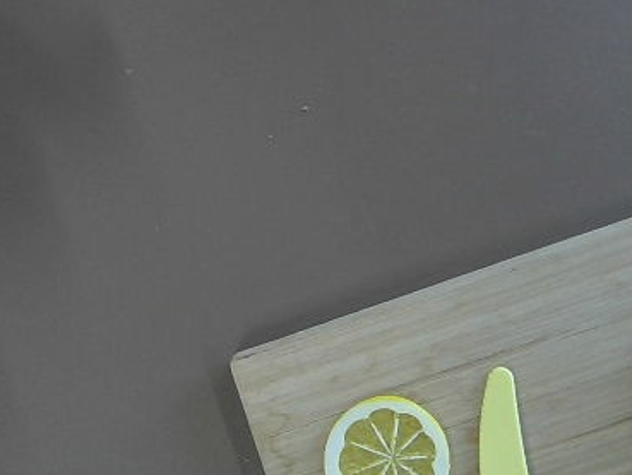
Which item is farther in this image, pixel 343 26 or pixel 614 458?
pixel 343 26

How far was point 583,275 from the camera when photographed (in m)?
0.376

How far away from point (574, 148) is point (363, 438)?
0.174 m

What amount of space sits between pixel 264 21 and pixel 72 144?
0.377ft

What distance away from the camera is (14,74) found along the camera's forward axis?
0.400 m

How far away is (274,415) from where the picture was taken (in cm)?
37.6

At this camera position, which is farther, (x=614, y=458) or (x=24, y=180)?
(x=24, y=180)

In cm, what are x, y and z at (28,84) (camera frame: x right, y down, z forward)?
(-14.6, -7.7, 39.9)

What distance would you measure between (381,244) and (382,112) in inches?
2.60

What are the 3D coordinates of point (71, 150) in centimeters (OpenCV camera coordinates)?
(-12.3, -4.4, 39.8)

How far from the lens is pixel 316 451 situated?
37.5cm

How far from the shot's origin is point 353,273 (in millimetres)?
393

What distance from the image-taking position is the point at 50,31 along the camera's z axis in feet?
1.312

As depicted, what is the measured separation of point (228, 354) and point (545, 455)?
6.14 inches

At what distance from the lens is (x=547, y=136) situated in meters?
0.395

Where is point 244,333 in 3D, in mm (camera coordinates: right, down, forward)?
(-35, 47, 393)

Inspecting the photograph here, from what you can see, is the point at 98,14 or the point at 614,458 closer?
the point at 614,458

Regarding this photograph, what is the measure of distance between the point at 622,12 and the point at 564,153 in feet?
0.253

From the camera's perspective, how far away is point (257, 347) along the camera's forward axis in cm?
38.5

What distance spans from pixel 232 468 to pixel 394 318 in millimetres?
108

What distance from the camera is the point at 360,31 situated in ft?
1.307
